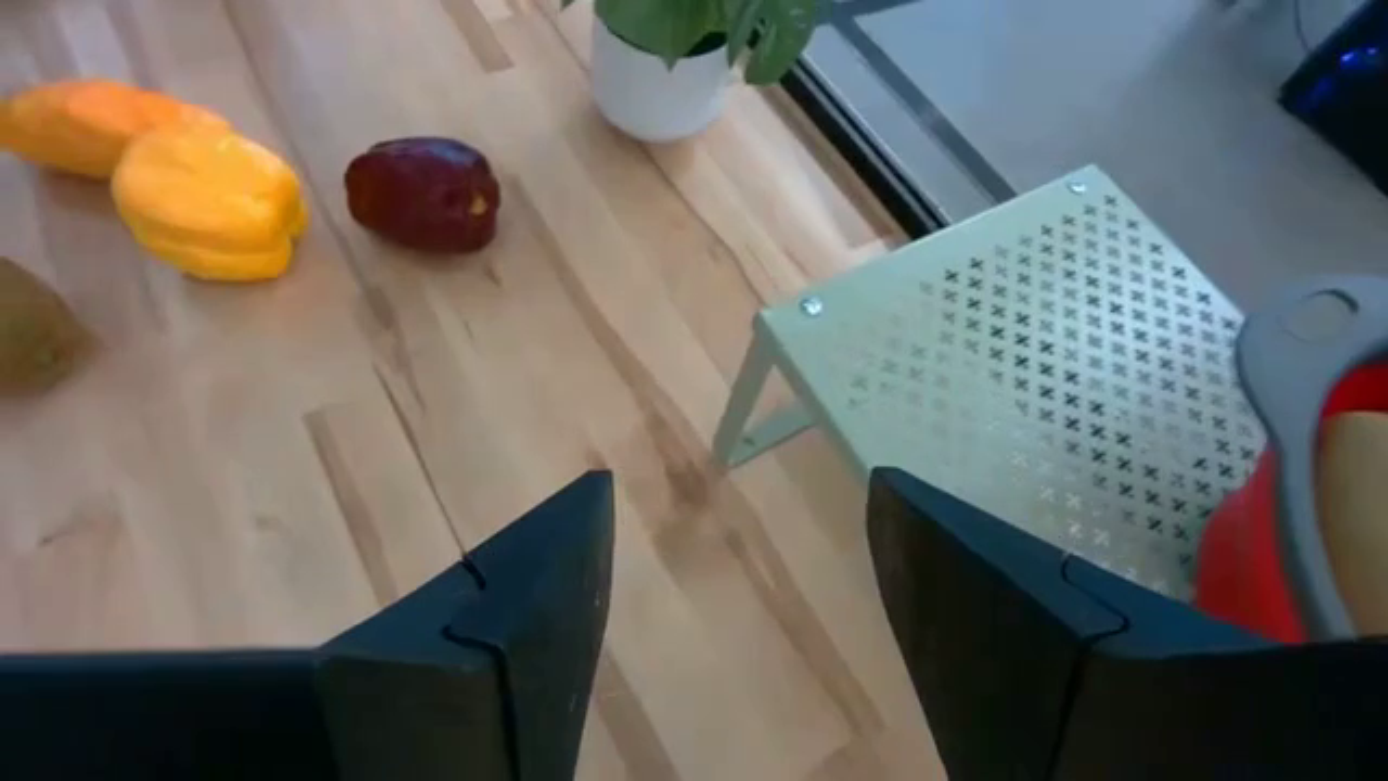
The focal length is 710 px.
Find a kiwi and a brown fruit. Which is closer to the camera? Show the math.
Kiwi: pixel (46, 339), depth ~ 33.8 cm
Brown fruit: pixel (421, 183), depth ~ 39.1 cm
Comparison: 33.8 < 39.1
Answer: kiwi
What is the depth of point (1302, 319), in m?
0.224
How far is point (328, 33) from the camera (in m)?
0.505
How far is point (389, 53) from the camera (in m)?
0.506
